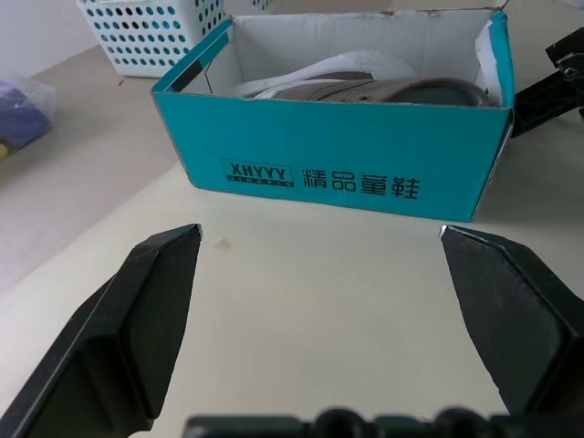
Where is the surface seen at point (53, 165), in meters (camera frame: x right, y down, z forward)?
(-0.251, -0.057, 0.374)

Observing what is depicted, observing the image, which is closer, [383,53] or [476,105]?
[476,105]

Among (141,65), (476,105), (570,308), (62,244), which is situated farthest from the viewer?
(141,65)

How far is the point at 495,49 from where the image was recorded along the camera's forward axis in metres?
0.245

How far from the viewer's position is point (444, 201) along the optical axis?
24.0cm

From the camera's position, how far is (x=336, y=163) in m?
0.241

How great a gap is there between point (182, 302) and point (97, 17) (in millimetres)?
481

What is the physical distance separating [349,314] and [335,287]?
0.80 inches

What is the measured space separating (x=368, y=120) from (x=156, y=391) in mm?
182

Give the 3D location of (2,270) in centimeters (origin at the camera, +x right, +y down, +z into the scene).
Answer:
(-22.9, 4.0, 27.9)

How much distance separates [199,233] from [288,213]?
0.174 metres

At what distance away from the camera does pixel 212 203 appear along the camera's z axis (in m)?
0.297

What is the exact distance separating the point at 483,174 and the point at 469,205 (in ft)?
0.089

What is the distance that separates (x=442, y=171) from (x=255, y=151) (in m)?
0.124

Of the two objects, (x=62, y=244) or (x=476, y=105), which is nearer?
(x=476, y=105)

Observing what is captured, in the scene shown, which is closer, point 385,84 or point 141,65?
point 385,84

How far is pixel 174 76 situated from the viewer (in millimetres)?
267

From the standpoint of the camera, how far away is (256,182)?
0.915 feet

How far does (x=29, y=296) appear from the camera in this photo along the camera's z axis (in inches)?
10.21

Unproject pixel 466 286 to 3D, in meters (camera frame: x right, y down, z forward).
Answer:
(0.044, 0.017, 0.090)

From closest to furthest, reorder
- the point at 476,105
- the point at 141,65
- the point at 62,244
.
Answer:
the point at 476,105, the point at 62,244, the point at 141,65

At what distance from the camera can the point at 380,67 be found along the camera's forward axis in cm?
29.5

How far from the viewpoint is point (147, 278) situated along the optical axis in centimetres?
6.8
